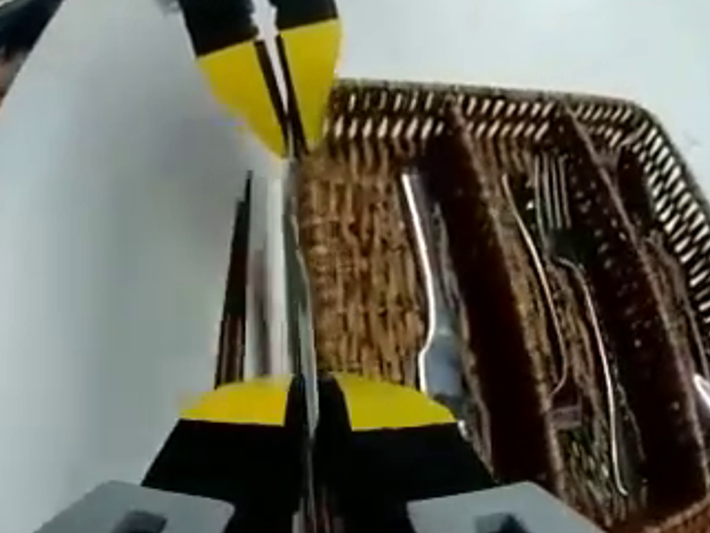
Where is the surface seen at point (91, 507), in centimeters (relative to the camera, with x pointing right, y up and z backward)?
(-3.8, -3.9, -5.6)

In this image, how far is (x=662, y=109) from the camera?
0.33 meters

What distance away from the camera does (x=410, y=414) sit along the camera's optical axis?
96mm

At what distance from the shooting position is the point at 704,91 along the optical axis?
1.302 ft

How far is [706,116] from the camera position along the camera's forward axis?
361 mm

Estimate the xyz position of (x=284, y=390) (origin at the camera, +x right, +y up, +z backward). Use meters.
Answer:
(-0.016, -0.029, -0.107)

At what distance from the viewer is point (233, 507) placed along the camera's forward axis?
63 millimetres

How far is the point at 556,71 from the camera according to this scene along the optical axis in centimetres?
29.9

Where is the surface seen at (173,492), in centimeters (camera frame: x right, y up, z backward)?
(-2.8, -3.8, -6.6)

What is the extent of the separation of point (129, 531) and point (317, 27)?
0.477 ft

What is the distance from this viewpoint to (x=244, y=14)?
0.14 meters

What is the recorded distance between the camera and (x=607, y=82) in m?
0.32

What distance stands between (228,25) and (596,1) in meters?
0.50

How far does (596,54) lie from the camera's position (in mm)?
345
